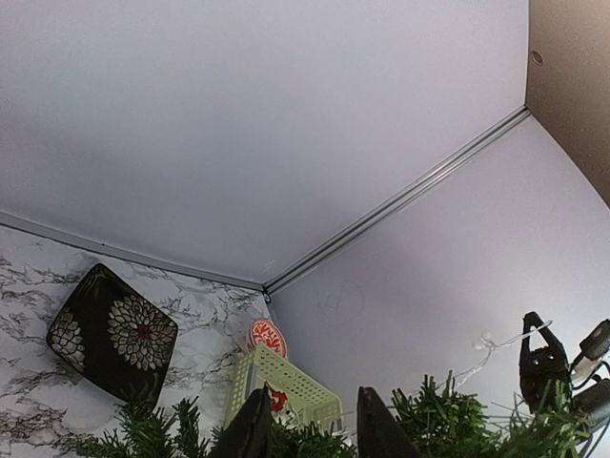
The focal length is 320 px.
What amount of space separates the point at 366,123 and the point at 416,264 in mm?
405

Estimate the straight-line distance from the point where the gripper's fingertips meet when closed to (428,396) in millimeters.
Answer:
77

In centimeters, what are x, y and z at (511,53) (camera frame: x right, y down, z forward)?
(44.3, -40.0, 53.8)

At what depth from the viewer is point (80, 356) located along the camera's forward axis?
0.352m

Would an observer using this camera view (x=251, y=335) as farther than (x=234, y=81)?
Yes

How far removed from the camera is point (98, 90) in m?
0.317

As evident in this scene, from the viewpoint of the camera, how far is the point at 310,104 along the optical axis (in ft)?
1.617

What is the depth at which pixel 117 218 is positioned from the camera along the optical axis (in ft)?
1.676

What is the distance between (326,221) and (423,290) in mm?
308

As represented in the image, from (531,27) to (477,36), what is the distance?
9.44 inches

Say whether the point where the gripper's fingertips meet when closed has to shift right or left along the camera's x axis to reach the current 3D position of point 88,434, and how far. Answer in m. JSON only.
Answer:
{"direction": "left", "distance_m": 0.296}

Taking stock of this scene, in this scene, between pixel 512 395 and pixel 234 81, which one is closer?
pixel 234 81

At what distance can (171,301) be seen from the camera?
1.959 ft

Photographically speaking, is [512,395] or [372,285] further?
[372,285]

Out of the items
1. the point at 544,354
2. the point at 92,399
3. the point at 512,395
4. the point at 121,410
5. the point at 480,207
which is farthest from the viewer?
the point at 480,207

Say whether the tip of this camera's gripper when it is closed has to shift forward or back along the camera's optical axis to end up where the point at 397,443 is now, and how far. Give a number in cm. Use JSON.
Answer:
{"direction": "back", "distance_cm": 3.2}

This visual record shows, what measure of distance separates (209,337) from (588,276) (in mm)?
894

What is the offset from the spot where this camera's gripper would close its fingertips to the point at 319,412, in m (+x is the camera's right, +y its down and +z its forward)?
(0.021, 0.391, 0.631)

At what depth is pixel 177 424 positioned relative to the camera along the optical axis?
0.427 meters

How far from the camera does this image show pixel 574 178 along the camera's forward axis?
63.8cm

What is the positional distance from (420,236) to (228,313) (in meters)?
0.529

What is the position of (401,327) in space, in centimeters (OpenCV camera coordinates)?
(23.4, 23.8, 78.3)

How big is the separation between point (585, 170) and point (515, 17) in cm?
46.1

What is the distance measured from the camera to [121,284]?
48.3 centimetres

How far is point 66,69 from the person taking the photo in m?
0.271

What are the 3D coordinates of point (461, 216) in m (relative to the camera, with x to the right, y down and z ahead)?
(0.394, -0.050, 0.778)

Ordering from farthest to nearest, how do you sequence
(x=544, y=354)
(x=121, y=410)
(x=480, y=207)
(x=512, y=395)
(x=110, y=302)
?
(x=480, y=207) > (x=512, y=395) > (x=110, y=302) > (x=121, y=410) > (x=544, y=354)
